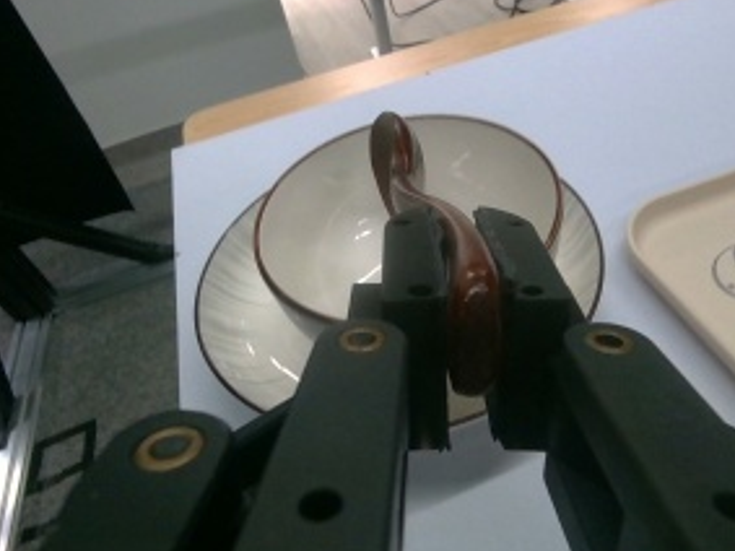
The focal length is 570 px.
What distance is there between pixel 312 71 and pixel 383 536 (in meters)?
2.12

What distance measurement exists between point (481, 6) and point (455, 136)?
2.20m

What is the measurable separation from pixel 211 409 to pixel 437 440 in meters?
0.19

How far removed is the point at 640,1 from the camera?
0.49m

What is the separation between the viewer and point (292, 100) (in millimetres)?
492

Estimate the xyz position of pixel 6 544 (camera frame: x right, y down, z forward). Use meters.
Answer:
(-0.579, 0.434, 0.962)

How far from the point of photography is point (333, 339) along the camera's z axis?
0.08 m

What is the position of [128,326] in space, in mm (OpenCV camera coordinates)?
(-513, 109, 1270)

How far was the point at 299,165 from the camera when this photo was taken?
241 mm

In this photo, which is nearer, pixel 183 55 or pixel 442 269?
pixel 442 269

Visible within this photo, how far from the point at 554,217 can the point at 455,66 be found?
282 millimetres

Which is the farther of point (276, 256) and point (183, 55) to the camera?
point (183, 55)

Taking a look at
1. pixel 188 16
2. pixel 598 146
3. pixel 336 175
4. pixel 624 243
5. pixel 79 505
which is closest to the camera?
pixel 79 505

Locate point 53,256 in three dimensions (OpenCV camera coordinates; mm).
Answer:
(-790, -50, 1494)

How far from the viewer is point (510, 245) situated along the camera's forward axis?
9.9 cm

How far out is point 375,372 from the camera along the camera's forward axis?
0.232 feet

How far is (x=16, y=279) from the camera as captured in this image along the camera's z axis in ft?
4.17

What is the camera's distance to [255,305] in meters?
0.27

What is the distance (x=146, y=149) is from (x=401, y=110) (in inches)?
61.42

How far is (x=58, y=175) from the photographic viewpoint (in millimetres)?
1215

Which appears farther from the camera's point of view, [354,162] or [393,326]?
[354,162]

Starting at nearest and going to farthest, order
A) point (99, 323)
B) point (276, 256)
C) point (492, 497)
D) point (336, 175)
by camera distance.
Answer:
point (492, 497) → point (276, 256) → point (336, 175) → point (99, 323)
